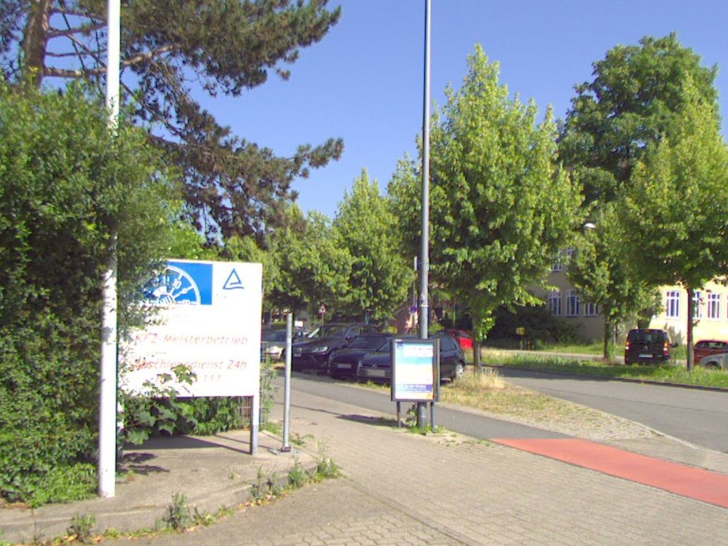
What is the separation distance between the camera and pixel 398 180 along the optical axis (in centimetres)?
1825

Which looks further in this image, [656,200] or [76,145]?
[656,200]

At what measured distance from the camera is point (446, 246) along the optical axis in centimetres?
1829

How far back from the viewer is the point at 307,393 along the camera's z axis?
1623 cm

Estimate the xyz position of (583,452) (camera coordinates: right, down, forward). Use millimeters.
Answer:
(2841, 2254, 9589)

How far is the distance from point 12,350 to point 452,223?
550 inches

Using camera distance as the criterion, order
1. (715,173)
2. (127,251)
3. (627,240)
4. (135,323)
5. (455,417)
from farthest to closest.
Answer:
(627,240) → (715,173) → (455,417) → (135,323) → (127,251)

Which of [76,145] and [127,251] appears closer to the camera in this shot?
[76,145]

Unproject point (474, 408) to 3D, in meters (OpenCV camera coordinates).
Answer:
(2.20, 2.64, 14.70)

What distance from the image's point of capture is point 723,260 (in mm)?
22087

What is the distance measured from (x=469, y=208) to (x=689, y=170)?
29.9 ft

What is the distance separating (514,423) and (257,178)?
6849 mm

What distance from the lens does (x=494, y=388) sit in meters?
18.5

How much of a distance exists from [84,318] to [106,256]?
0.48 meters

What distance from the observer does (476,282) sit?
1914 cm

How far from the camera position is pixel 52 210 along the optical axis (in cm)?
476

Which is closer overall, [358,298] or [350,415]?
[350,415]

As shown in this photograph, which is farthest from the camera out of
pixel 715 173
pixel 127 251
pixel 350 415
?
pixel 715 173

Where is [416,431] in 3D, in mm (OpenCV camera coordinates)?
(762, 2246, 10647)

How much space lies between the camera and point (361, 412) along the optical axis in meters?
12.7

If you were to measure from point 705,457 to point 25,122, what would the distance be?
370 inches

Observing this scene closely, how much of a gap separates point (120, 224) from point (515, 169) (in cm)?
1448

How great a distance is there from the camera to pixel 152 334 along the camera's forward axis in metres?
6.84
